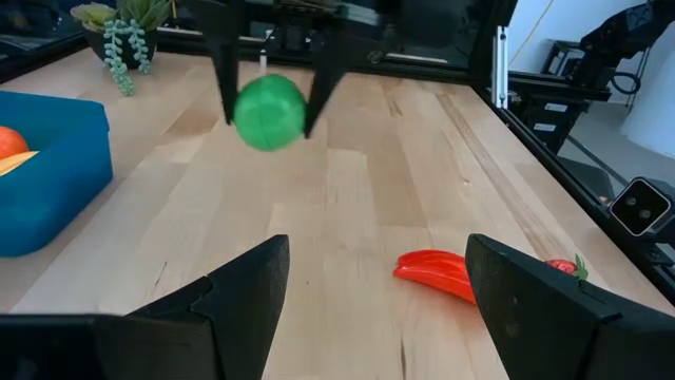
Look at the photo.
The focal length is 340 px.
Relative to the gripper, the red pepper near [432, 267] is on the right.
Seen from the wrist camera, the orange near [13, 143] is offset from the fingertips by 0.280 meters left.
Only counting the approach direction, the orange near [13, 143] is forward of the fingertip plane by 0.178 meters.
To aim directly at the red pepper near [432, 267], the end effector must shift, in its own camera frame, down.
